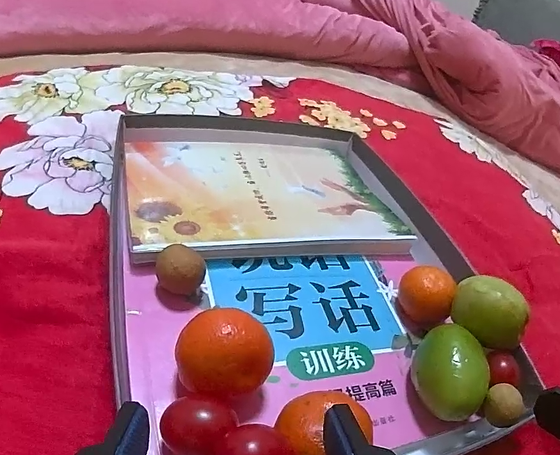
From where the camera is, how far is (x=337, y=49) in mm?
710

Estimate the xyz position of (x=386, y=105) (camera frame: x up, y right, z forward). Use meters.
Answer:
(0.177, 0.151, 0.529)

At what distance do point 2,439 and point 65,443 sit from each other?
3.0 centimetres

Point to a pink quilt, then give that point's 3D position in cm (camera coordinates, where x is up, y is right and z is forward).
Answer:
[248, 18], at (37.9, -4.6, 63.7)

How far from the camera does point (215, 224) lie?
24.4cm

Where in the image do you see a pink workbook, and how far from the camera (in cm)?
(311, 312), 21.8 cm

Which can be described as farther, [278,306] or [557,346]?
[557,346]

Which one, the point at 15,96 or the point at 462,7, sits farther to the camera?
the point at 462,7

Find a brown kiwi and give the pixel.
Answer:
(178,269)

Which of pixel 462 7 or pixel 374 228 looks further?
pixel 462 7

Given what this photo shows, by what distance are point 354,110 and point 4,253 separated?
41.5 cm

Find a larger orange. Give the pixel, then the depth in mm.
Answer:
(224,352), 145 mm

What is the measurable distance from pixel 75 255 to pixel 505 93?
2.285 ft

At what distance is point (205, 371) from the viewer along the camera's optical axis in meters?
0.142

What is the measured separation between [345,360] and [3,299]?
19.0 cm

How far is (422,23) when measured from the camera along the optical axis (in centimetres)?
72.5

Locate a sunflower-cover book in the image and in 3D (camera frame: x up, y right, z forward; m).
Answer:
(255, 198), at (0.021, -0.017, 0.281)

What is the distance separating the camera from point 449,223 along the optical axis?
34.0cm

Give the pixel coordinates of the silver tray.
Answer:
(118, 281)

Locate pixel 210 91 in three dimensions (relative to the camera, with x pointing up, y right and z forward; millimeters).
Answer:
(160, -76, 436)

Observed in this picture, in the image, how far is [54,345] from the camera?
16.4 centimetres

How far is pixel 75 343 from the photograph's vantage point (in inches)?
6.59

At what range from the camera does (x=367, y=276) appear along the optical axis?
257mm
